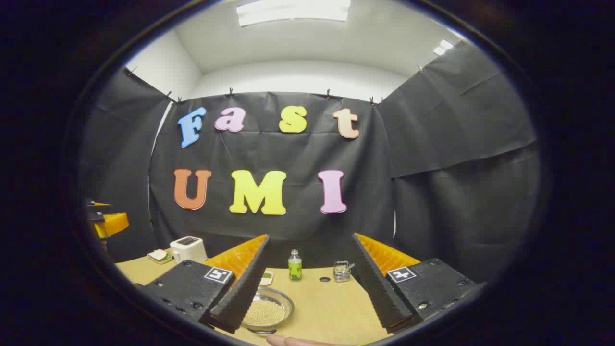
Query: At what distance from the camera does the spot at 276,96 appear? Report lengths in inches.
Result: 43.2 inches
Query: As seen in the photo, which lies farther from the camera: the spot at 293,63 or the spot at 213,144?
Result: The spot at 293,63
Query: Relative to the camera, is the spot at 254,64 farther off than the spot at 215,196? Answer yes or no.
Result: Yes
Query: Along the viewing direction, how far away is the spot at 322,74? Report lengths in inches.
Result: 49.8 inches
Query: How far is the spot at 336,84 from me, looking through this camera? Report lengths in inches.
Result: 48.5 inches
Query: Checking: how far is the spot at 215,196 from the spot at 336,84? Report lengths in inches.
Result: 59.0 inches
